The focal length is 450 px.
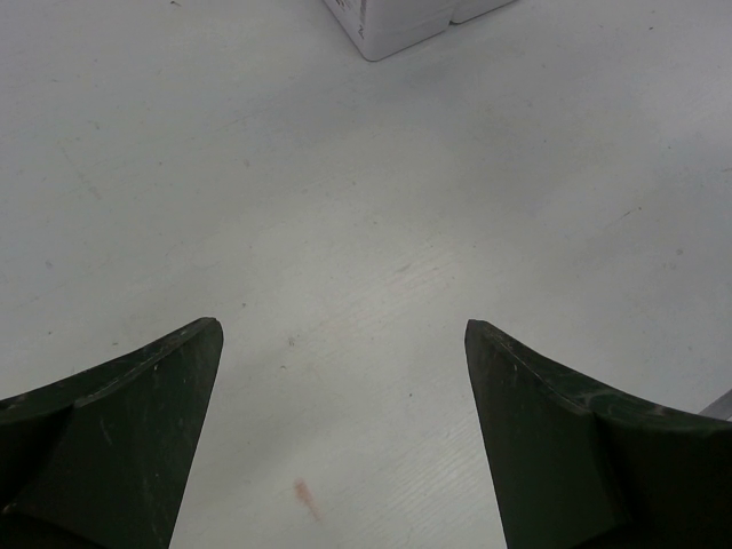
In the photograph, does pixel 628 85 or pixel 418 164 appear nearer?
pixel 418 164

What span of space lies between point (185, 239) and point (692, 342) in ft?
1.337

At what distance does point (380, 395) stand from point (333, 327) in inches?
2.36

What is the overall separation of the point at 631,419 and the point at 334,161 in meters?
0.334

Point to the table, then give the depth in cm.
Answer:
(366, 206), 36.5 cm

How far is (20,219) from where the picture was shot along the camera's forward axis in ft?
1.121

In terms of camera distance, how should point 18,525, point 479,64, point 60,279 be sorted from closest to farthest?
point 18,525 < point 60,279 < point 479,64

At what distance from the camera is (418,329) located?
34.0 cm

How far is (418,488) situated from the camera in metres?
0.310

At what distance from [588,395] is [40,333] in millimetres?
360

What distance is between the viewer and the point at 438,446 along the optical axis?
1.044 ft

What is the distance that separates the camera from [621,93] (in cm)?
41.5

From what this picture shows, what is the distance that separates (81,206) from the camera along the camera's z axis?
0.348m

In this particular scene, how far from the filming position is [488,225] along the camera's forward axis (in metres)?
0.368

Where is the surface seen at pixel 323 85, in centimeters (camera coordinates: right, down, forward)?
(-3.0, -17.0, 39.4)

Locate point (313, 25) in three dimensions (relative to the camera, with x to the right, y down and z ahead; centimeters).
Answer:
(-4.0, -23.3, 41.1)

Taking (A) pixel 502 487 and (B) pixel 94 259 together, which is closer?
(A) pixel 502 487

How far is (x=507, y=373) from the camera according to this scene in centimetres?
10.8
